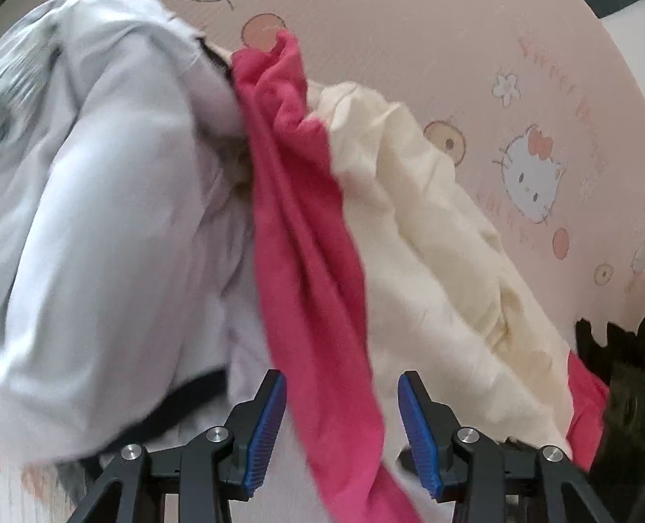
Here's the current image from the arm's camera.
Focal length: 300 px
Along the viewing direction, how far away is the spot at 547,234, in mm?
Answer: 423
Checking: how far is the spot at 481,109 from my camera right now, in mm?
Answer: 334
Kindly provide the distance between the spot at 547,234 and the spot at 513,195. [mm]
Answer: 121
whats closer to the camera the spot at 261,416 or the spot at 438,139
Answer: spot at 261,416
Is the spot at 562,270 less than 200 millimetres from the camera? Return a boolean.
Answer: false
Range to the spot at 513,195, in mm?
Answer: 390
depth from camera for the spot at 576,233
[mm]
Answer: 427
Not the pixel distance, the real one: how far is the spot at 481,109 from the spot at 438,139, in mm?
Answer: 87
